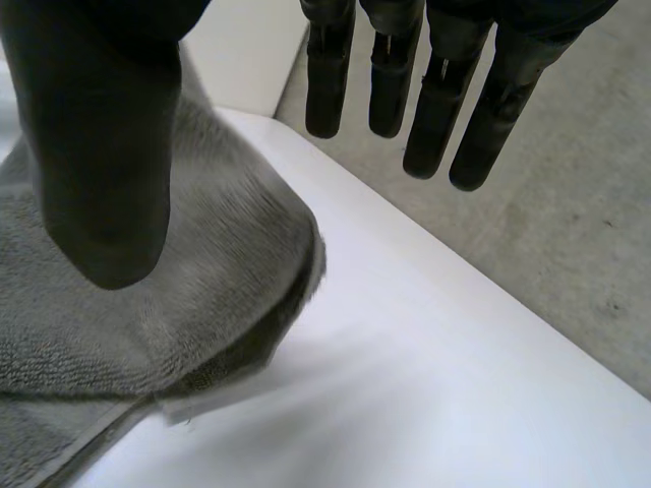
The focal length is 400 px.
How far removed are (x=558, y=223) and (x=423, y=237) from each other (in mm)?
207

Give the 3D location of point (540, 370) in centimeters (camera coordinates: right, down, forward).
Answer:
(27.7, 16.5, 50.4)

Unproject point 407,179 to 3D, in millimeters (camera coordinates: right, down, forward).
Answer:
(162, -116, 759)

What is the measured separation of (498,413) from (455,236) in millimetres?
343

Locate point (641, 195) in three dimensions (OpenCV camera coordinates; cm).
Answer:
(42.4, -6.0, 52.6)

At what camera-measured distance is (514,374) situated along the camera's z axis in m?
0.48

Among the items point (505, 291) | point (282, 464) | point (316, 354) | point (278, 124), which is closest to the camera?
point (282, 464)

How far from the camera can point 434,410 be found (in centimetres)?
39.1

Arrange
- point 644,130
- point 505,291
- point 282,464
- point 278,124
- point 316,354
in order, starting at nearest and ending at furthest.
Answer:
point 282,464 → point 316,354 → point 644,130 → point 505,291 → point 278,124

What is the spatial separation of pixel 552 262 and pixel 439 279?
174mm

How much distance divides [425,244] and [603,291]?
0.855ft

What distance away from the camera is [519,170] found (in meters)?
0.62

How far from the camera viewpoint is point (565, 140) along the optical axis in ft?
1.91

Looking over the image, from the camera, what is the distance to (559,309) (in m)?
0.60

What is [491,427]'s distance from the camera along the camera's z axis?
40.0 centimetres

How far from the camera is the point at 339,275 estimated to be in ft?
1.71

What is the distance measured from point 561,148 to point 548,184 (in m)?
0.05

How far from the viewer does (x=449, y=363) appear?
17.82 inches

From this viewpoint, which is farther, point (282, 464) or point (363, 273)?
point (363, 273)

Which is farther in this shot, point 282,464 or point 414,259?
point 414,259

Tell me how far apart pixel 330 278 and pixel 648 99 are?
1.556ft

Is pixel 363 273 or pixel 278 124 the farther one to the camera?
pixel 278 124

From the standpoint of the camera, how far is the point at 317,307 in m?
0.45
